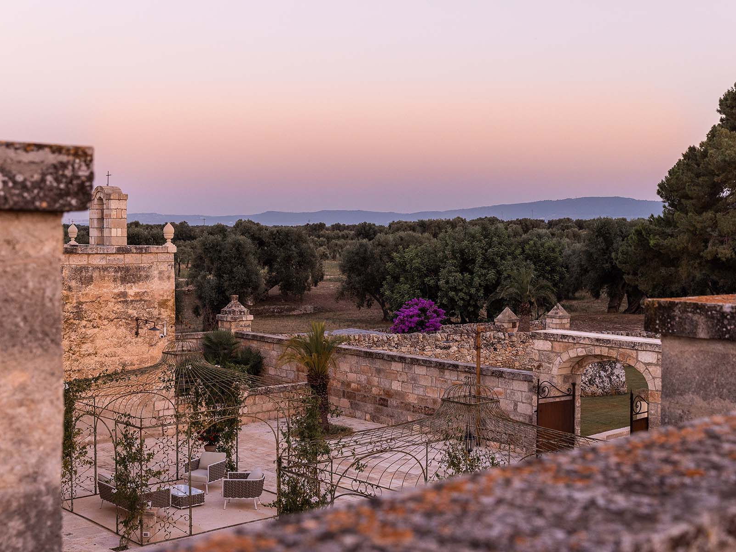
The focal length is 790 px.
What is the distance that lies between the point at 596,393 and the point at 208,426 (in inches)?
460

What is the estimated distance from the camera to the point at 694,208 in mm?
28584

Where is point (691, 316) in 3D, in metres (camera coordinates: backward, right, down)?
(-4.72, 1.95, 0.24)

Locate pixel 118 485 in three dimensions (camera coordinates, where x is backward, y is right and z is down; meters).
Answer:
(-10.81, -3.40, 2.87)

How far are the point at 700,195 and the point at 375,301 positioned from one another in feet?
71.4

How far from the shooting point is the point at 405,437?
12874 mm

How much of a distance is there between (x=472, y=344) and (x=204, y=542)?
19964mm

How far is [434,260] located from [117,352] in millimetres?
20242

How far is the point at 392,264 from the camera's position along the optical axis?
36.3 m

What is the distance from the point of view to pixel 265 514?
11.8 m

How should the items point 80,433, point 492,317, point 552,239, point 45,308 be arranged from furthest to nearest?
point 552,239, point 492,317, point 80,433, point 45,308

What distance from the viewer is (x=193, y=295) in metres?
42.0

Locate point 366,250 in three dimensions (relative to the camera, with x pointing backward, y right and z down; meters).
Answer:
(-41.32, -0.08, -1.32)

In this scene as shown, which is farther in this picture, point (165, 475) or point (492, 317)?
point (492, 317)

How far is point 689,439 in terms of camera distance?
6.21 feet

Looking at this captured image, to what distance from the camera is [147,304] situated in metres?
16.0

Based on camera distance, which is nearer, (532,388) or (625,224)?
(532,388)

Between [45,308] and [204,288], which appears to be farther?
[204,288]

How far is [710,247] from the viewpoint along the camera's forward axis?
27287 mm

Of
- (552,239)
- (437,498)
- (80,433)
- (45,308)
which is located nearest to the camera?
(437,498)

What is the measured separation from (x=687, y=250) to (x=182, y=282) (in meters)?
29.1

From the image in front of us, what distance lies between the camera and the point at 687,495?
59.8 inches

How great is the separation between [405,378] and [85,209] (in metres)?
14.5
